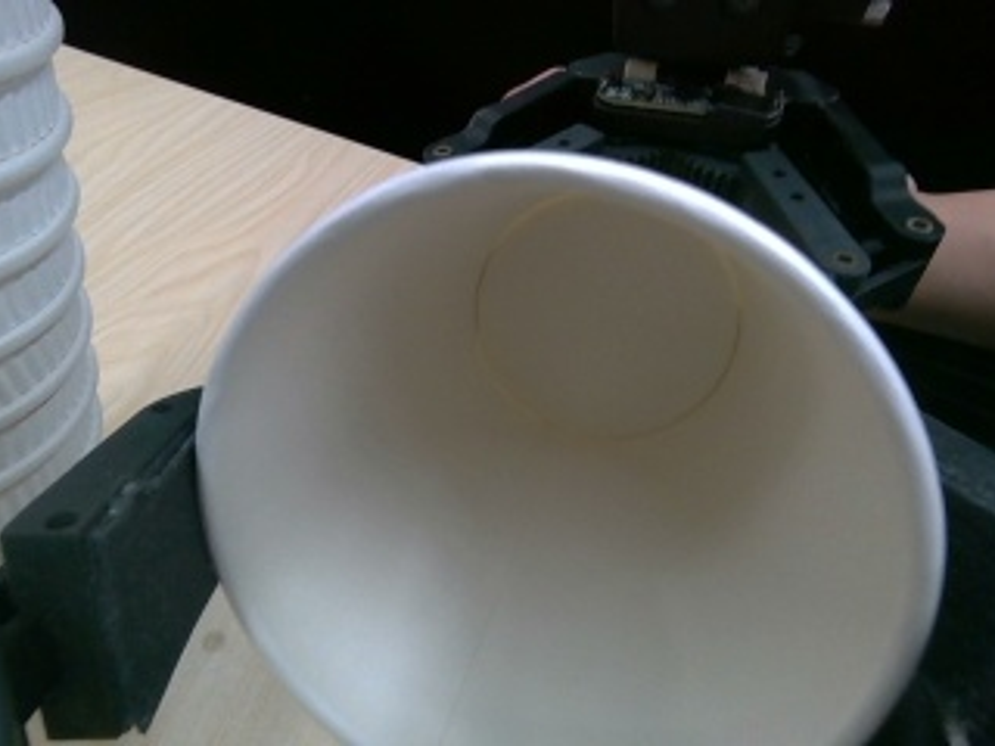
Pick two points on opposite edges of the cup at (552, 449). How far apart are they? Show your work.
True size ≈ 7.2 cm
Opposite edges: (197, 449), (931, 449)
Size in the image = 931 - 197 = 734 px
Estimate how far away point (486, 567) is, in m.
0.096
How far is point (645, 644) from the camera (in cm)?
8.5
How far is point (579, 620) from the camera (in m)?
0.091
